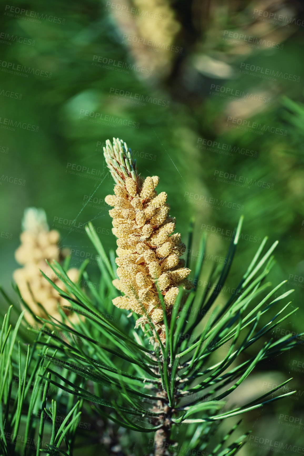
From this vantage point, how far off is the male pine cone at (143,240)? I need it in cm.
13.5
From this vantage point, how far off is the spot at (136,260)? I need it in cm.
13.4
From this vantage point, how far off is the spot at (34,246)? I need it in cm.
19.7
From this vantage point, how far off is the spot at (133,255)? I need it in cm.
13.4
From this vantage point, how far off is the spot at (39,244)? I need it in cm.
19.8
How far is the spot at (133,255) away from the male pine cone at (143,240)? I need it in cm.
0.5
